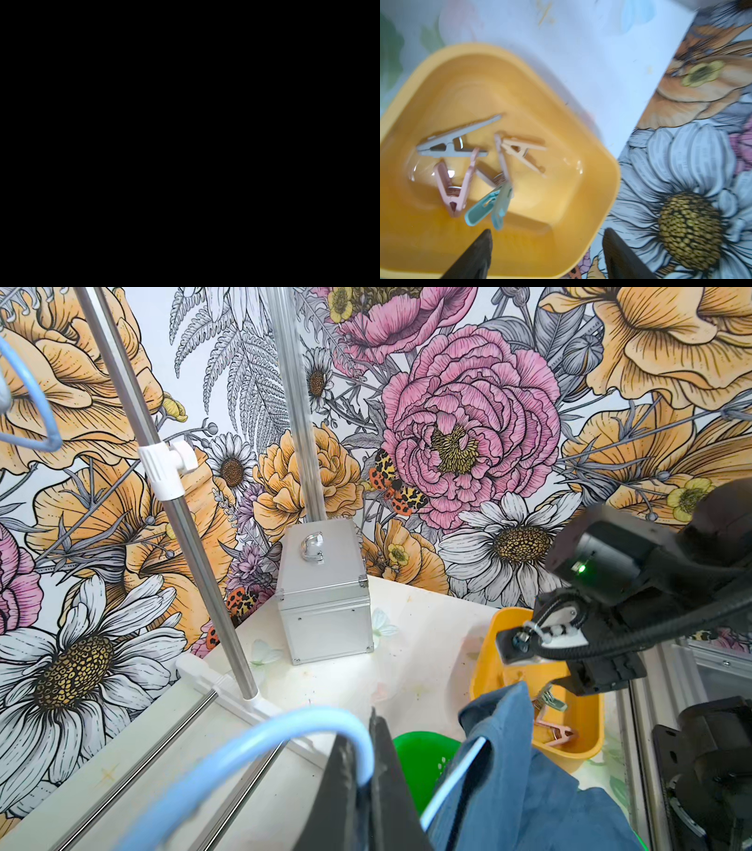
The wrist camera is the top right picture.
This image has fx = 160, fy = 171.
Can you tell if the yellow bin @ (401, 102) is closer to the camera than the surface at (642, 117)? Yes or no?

Yes.

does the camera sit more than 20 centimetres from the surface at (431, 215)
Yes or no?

No.

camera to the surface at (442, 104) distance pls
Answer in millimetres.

133 millimetres.

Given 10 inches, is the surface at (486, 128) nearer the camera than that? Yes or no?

Yes.

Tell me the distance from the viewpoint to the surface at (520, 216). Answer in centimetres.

21.3 centimetres.

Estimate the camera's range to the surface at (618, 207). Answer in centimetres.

34.0 centimetres.

